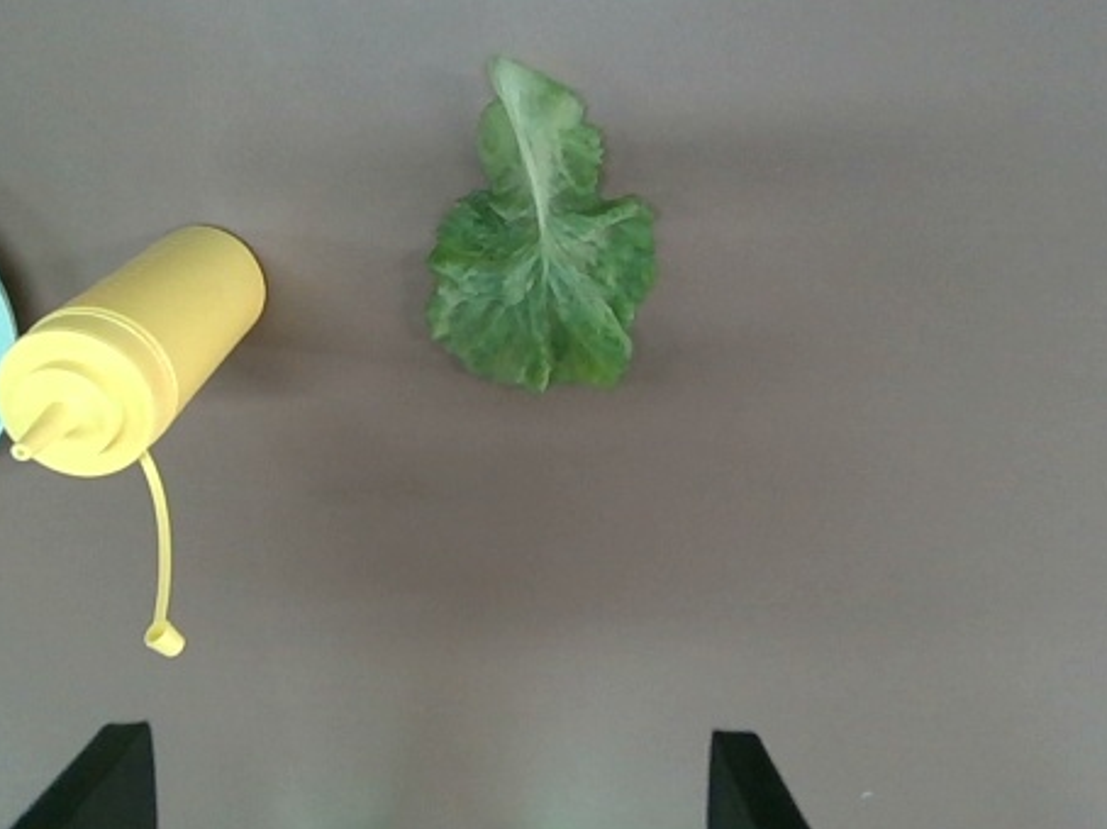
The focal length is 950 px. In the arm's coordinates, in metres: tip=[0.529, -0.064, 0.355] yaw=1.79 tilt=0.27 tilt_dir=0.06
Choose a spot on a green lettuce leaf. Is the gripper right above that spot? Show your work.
Green lettuce leaf: at (542, 266)
Spot straight below the gripper: (502, 271)
Offset right in the image ≈ 0.021 m
Offset up in the image ≈ 0.002 m
Image right, in the arm's axes = (cos(yaw), sin(yaw)) = (cos(1.79), sin(1.79)) = (-0.217, 0.976)
Image up, in the arm's axes = (-sin(yaw), cos(yaw)) = (-0.976, -0.217)
Move = offset right * image right + offset up * image up = 0.021 * (-0.217, 0.976) + 0.002 * (-0.976, -0.217) = (-0.007, 0.020) m
Goal = tip + move = (0.529, -0.064) + (-0.007, 0.020) = (0.522, -0.044) m
Distance to move = sqrt((-0.007)^2 + 0.020^2) = 0.021 m
Lined up (within 0.02 m)? 0.021 >= 0.02, so no
